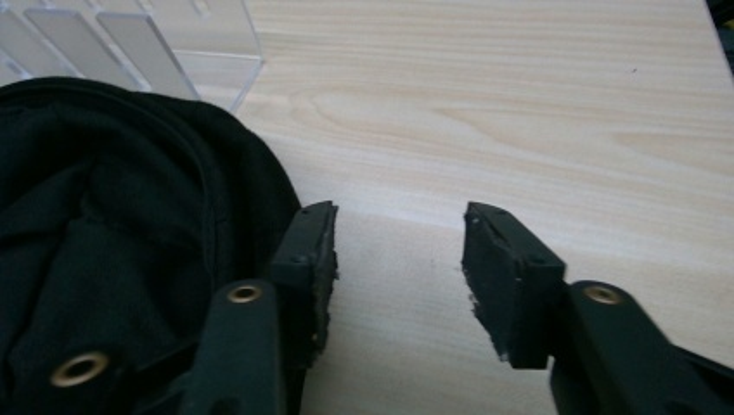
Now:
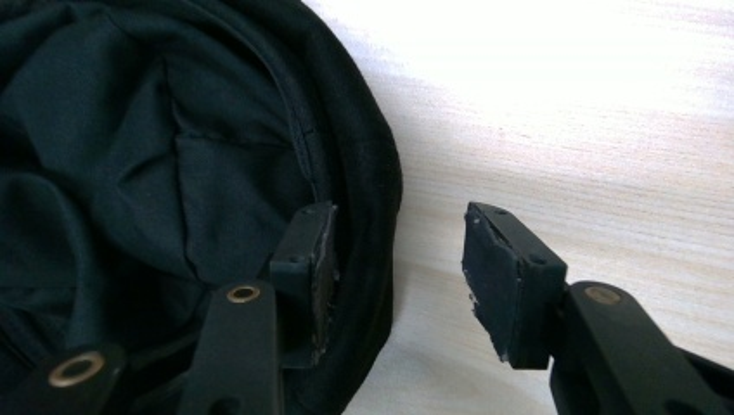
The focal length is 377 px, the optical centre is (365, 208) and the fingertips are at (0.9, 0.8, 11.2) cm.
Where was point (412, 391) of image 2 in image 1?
out of view
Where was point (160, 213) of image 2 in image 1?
[3, 295]
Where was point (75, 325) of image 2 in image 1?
out of view
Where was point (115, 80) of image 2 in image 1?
[29, 163]
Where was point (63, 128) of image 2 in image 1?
out of view
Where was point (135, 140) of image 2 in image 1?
[17, 214]
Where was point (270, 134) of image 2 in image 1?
[185, 238]
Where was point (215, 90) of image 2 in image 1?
[138, 189]
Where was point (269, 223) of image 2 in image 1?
[145, 327]
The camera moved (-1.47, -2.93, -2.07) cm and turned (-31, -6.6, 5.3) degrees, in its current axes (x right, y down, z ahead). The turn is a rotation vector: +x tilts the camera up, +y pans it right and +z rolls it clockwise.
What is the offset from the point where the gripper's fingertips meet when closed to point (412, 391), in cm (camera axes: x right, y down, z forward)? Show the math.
In image 1: out of view, so can't triangulate
Depth ≈ 17.0 cm
Right of the camera = (x − centre x) × depth ÷ focal length = (412 − 365) × 17.0 ÷ 377 = 2.1 cm
Down from the camera = (y − centre y) × depth ÷ focal length = (391 − 208) × 17.0 ÷ 377 = 8.3 cm
Offset = (right, down, depth) − fingertips = (2.1, 8.3, 17.0) − (0.9, 0.8, 11.2) = (1.2, 7.5, 5.8) cm
If I closed now, would that point be between the fingertips? no
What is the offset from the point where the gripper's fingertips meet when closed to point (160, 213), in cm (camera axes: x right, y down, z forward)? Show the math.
In image 1: (3, 295)
Lens distortion: small
Corrected for the turn = (3, 295) rotated by (31, 6.6, -5.3) degrees = (77, 116)
Disparity in y = 116 − 213 = -97 px
Pixels from centre = 116 − 208 = -92 px
Depth = (focal length × move down − pixels from centre × move ahead) ÷ disparity = (377 × (-2.93) − (-92) × (-2.07)) ÷ (-97) = (-1104.61 − 190.44) ÷ (-97) = -1295.05 ÷ (-97) = 13.4 cm
Right of the camera = (x − centre x) × depth ÷ focal length = (160 − 365) × 13.4 ÷ 377 = -7.3 cm
Down from the camera = (y − centre y) × depth ÷ focal length = (213 − 208) × 13.4 ÷ 377 = 0.2 cm
Offset = (right, down, depth) − fingertips = (-7.3, 0.2, 13.4) − (0.9, 0.8, 11.2) = (-8.2, -0.6, 2.2) cm
If I closed now, would that point be between the fingertips? no
